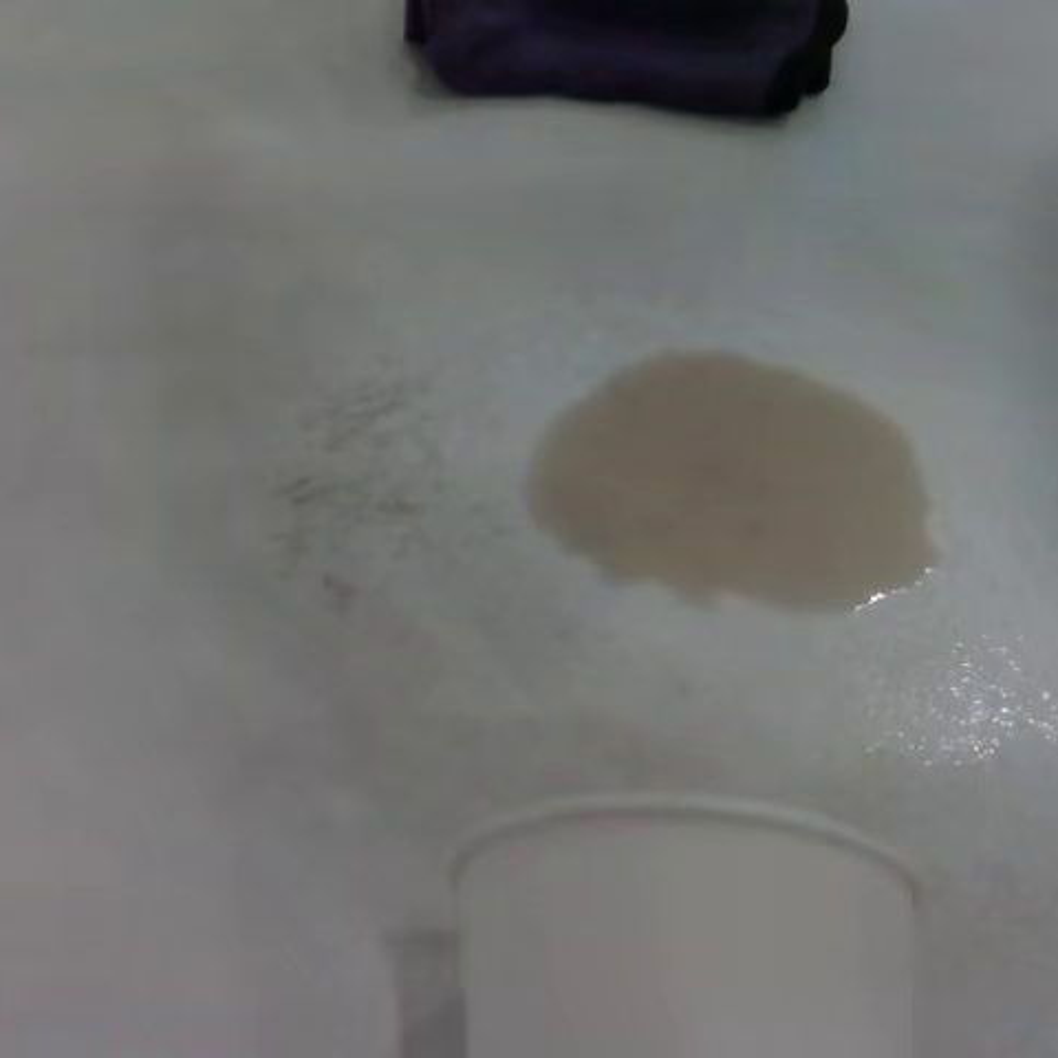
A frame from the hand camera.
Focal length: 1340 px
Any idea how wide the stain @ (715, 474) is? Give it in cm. Looks like 9.2 centimeters.
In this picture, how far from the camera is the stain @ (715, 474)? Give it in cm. Maybe 32.9 centimeters.
